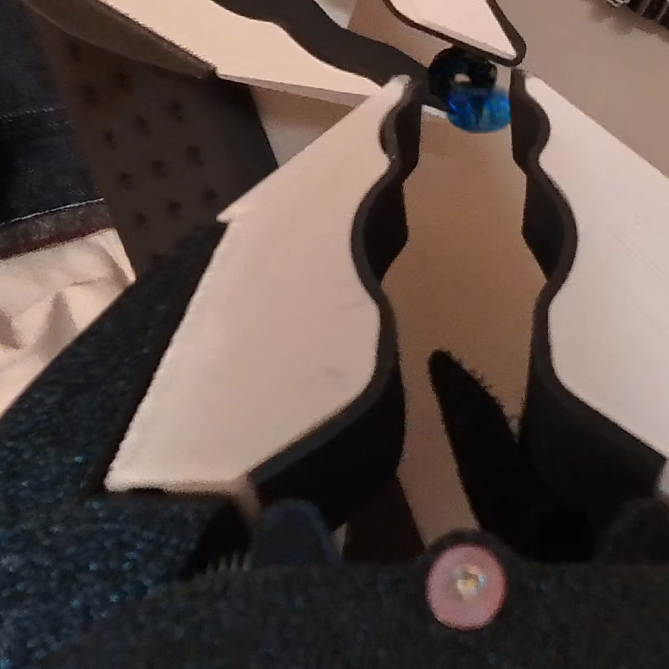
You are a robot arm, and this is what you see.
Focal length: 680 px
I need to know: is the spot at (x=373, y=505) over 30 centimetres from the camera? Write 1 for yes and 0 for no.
1

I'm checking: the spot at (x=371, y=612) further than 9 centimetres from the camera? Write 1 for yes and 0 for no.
0

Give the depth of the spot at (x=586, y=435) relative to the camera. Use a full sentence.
Along the camera's viewing axis, the spot at (x=586, y=435) is 7.0 centimetres out.

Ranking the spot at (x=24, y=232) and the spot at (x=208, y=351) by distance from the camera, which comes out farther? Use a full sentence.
As for the spot at (x=24, y=232) and the spot at (x=208, y=351), the farther away is the spot at (x=24, y=232).

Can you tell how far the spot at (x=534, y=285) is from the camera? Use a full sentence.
Measured from the camera, the spot at (x=534, y=285) is 27.8 centimetres away.

